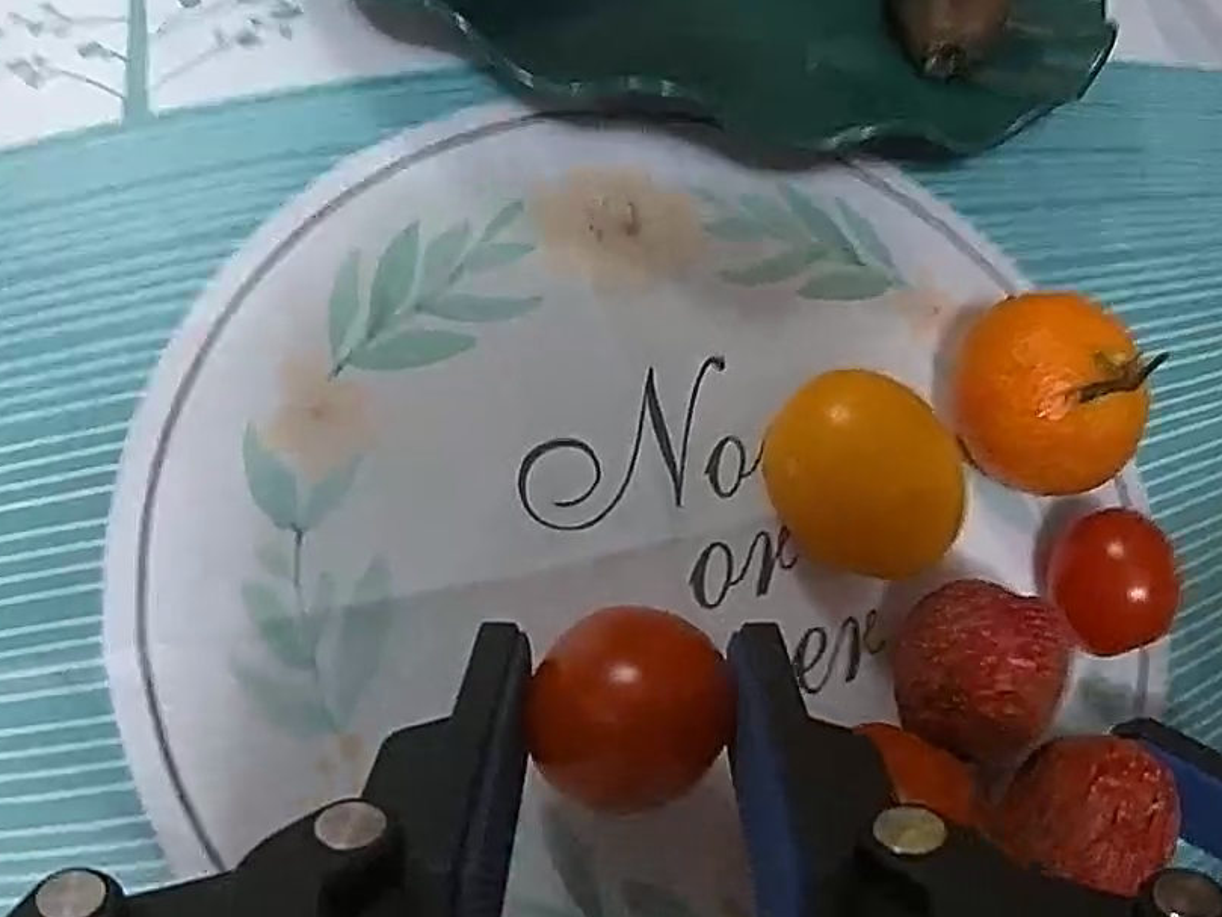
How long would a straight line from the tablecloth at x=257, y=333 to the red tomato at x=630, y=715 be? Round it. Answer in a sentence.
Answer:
The actual distance between the tablecloth and the red tomato is close to 10 cm.
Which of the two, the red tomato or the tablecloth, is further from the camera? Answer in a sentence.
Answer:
Of the pair the red tomato and the tablecloth, the one farther out is the tablecloth.
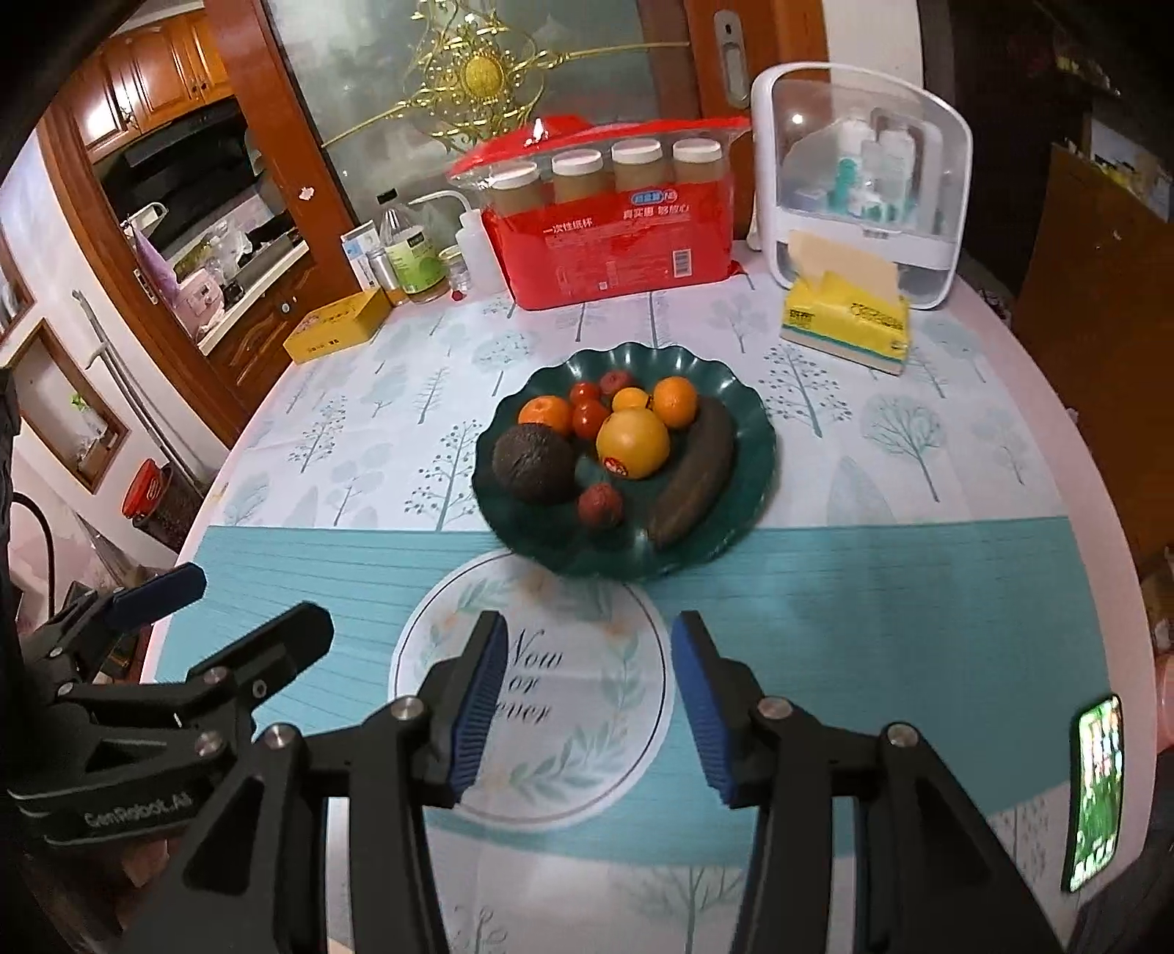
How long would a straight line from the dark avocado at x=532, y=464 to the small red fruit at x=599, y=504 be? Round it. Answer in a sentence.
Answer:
The actual distance between the dark avocado and the small red fruit at x=599, y=504 is close to 6 cm.
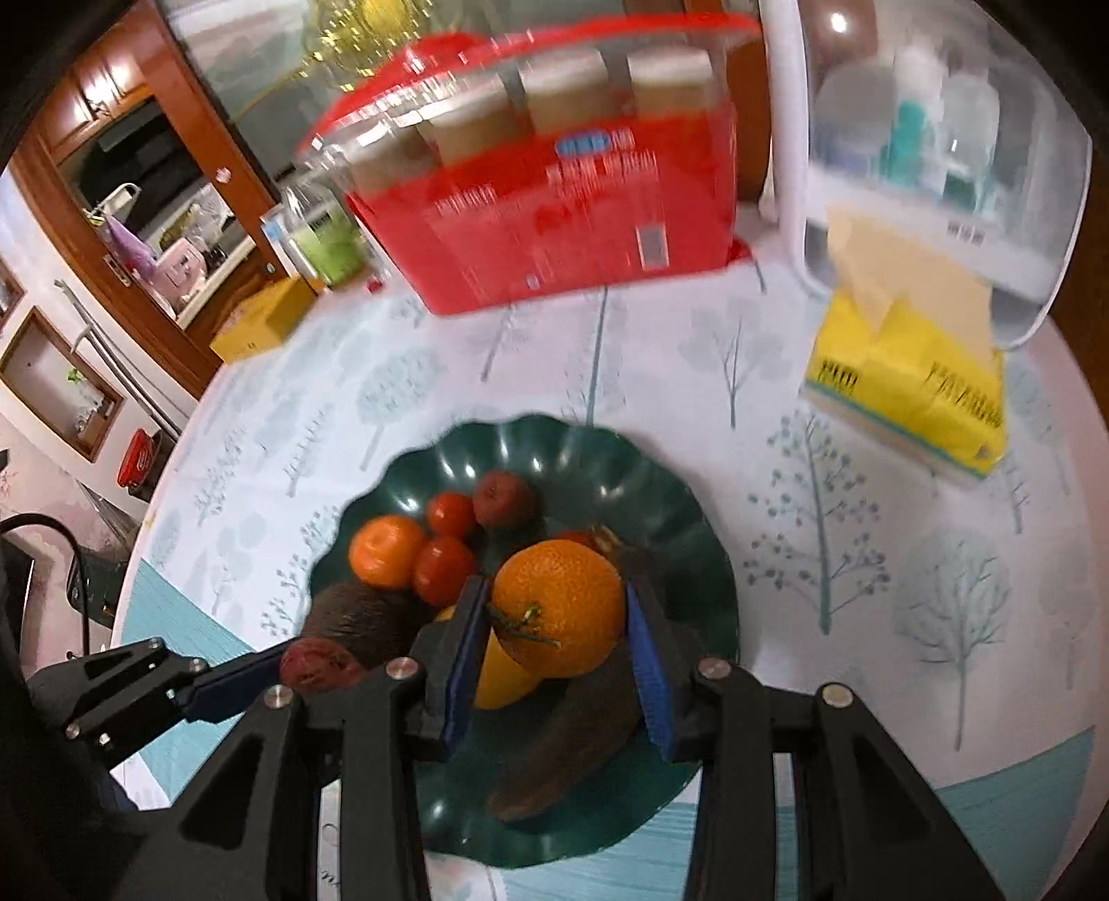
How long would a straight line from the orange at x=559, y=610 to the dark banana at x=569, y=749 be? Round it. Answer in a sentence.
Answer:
The actual distance between the orange and the dark banana is close to 8 cm.
